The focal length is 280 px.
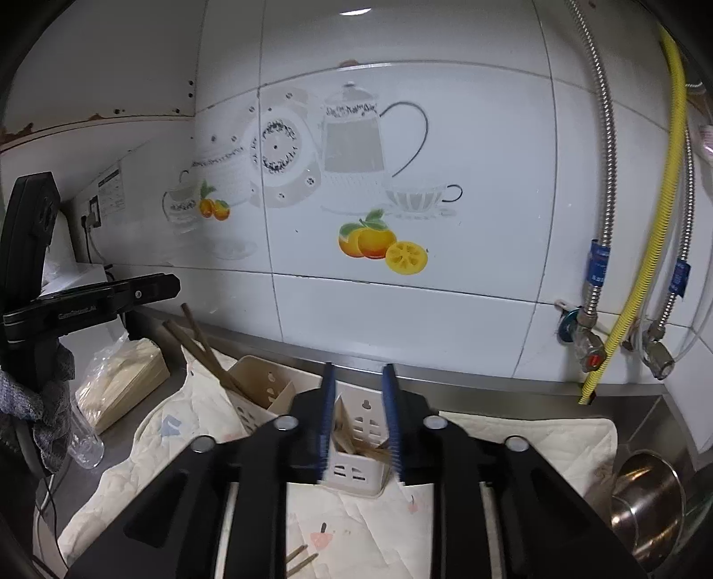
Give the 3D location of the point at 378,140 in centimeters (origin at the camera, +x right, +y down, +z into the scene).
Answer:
(2.3, -16.4, 24.2)

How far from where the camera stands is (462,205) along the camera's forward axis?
246 millimetres

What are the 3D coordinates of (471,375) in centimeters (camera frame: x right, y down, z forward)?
(14.9, 9.3, 32.1)

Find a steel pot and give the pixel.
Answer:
[646, 490]

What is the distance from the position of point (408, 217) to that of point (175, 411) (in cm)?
46.5

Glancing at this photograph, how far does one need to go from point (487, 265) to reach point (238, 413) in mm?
330

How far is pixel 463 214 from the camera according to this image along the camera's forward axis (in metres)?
0.249

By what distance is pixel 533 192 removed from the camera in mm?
214

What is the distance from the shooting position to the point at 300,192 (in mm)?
292

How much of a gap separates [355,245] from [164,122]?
0.335 metres

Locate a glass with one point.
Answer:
[87,446]

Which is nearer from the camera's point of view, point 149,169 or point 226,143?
point 226,143

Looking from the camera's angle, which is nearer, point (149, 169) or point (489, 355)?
point (489, 355)

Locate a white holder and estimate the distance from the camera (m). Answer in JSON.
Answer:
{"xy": [357, 472], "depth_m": 0.253}

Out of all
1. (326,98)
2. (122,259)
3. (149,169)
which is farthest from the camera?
(122,259)

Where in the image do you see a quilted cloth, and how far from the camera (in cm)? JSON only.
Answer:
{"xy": [564, 447], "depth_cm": 26.4}

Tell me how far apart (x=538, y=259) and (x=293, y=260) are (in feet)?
0.938

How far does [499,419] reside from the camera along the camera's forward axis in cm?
30.5

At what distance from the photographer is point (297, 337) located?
39.0 centimetres

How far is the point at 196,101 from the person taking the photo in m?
0.268

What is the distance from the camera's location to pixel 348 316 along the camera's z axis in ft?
1.136
